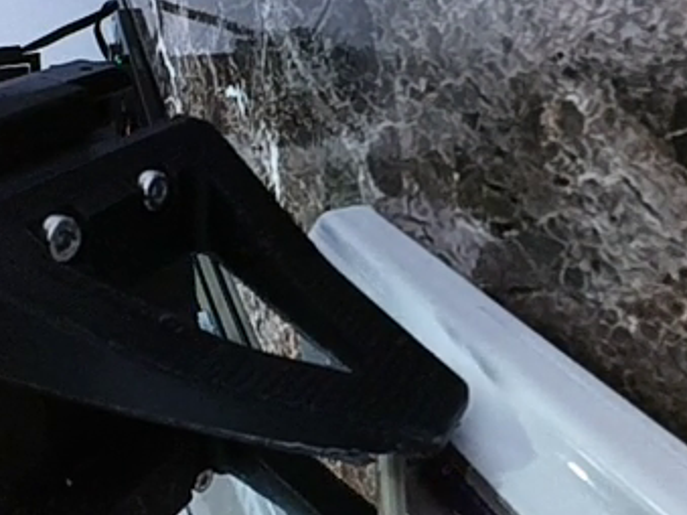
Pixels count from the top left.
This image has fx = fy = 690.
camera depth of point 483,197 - 12 centimetres
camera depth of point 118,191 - 11 centimetres
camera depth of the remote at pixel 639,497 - 7 centimetres
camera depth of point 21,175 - 11 centimetres
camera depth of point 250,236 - 12 centimetres
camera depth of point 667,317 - 9 centimetres
